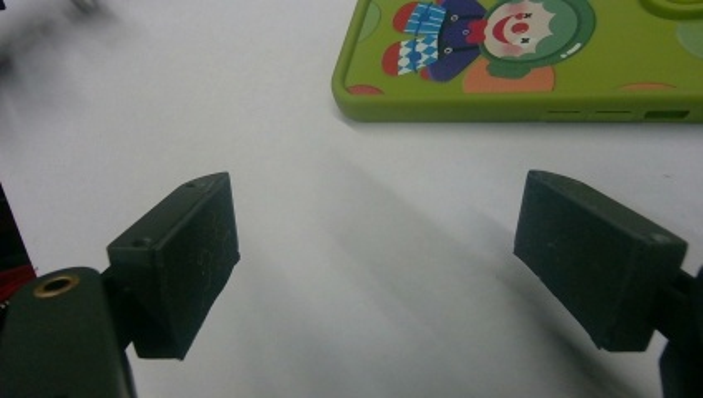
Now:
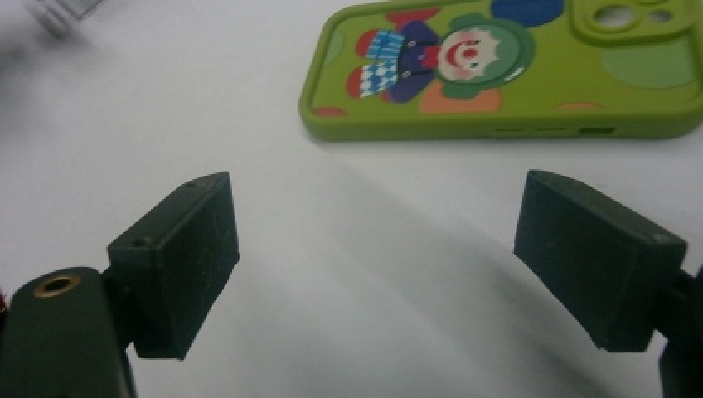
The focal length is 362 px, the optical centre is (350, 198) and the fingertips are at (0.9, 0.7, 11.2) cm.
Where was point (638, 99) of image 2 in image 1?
out of view
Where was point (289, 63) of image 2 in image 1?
[321, 39]
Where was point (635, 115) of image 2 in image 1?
out of view
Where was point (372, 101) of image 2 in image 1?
[410, 79]
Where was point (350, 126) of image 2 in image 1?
[386, 106]
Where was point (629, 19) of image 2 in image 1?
out of view
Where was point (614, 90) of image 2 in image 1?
[690, 68]
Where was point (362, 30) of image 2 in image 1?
[400, 3]
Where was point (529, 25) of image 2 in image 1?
out of view
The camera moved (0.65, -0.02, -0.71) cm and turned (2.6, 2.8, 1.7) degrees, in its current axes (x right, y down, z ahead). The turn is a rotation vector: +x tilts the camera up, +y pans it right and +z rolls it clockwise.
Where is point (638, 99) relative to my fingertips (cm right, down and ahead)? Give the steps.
Same point in image 1: out of view, so can't triangulate
Estimated depth ≈ 12.1 cm
Right of the camera = (x − centre x) × depth / focal length = (638 − 350) × 12.1 / 362 = 9.6 cm
Down from the camera = (y − centre y) × depth / focal length = (99 − 198) × 12.1 / 362 = -3.3 cm
Offset = (right, down, depth) − fingertips = (9.6, -3.3, 12.1) − (0.9, 0.7, 11.2) = (8.7, -4.0, 0.9) cm
Between the fingers? no
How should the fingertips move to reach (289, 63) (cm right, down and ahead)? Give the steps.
Same point in image 1: (321, 39)
Lens distortion: small
Corrected for the turn = (321, 39) rotated by (-2.6, -2.8, -1.7) degrees = (299, 59)
Shift in x = 299 − 289 = 10 px
Pixels from centre = 299 − 350 = -51 px
Depth = (focal length × move right − pixels from centre × move ahead) / shift = (362 × 0.65 − (-51) × (-0.71)) / 10 = (235.3 − 36.21) / 10 = 199.09 / 10 = 19.9 cm
Right of the camera = (x − centre x) × depth / focal length = (289 − 350) × 19.9 / 362 = -3.4 cm
Down from the camera = (y − centre y) × depth / focal length = (63 − 198) × 19.9 / 362 = -7.4 cm
Offset = (right, down, depth) − fingertips = (-3.4, -7.4, 19.9) − (0.9, 0.7, 11.2) = (-4.3, -8.1, 8.7) cm
Between the fingers? no
